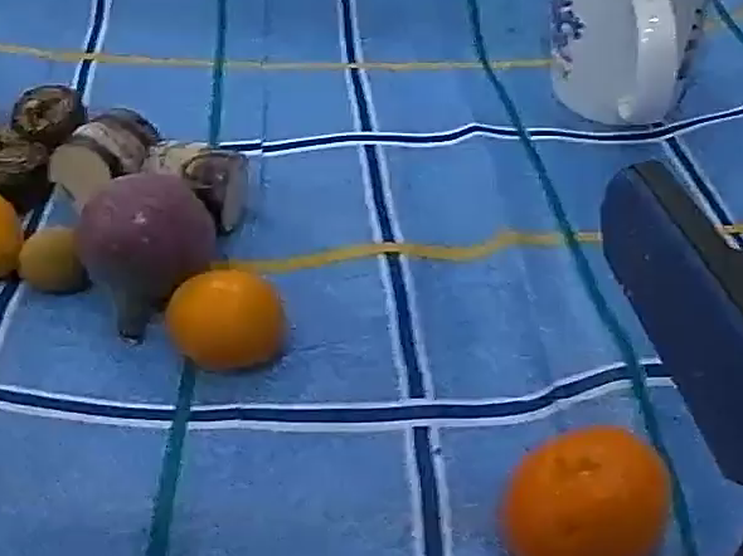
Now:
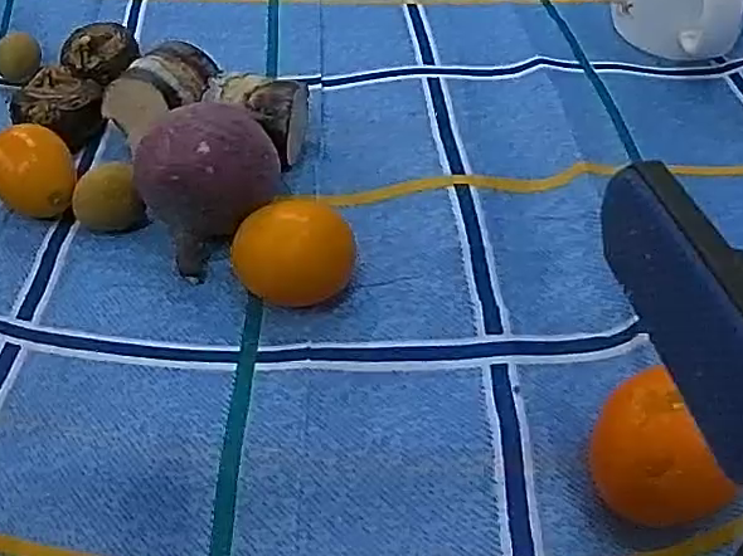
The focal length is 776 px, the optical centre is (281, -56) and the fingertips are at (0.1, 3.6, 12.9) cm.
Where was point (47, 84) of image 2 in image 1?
out of view
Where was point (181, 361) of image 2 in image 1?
[120, 418]
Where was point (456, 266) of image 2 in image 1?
[383, 331]
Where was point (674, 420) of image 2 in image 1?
[590, 481]
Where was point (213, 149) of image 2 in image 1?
[149, 219]
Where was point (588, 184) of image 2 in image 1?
[516, 252]
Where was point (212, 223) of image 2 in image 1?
[150, 288]
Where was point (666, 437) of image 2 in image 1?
[581, 498]
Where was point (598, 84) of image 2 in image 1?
[532, 151]
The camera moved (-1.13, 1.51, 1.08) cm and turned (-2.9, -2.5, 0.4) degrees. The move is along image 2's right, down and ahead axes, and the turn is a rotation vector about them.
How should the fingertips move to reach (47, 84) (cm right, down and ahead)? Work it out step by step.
In image 1: out of view, so can't triangulate
Depth ≈ 33.0 cm
Right of the camera ≈ -10.4 cm
Down from the camera ≈ 6.3 cm
From the fingertips = (right, down, depth) - fingertips = (-10.4, 6.3, 33.0) - (0.1, 3.6, 12.9) = (-10.5, 2.7, 20.1) cm
Between the fingers? no
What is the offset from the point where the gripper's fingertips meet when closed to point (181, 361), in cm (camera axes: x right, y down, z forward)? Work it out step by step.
In image 1: (120, 418)
Lens distortion: too large to triangulate
Depth ≈ 21.8 cm
Right of the camera ≈ -3.1 cm
Down from the camera ≈ 13.2 cm
From the fingertips = (right, down, depth) - fingertips = (-3.1, 13.2, 21.8) - (0.1, 3.6, 12.9) = (-3.2, 9.6, 8.9) cm
Between the fingers? no
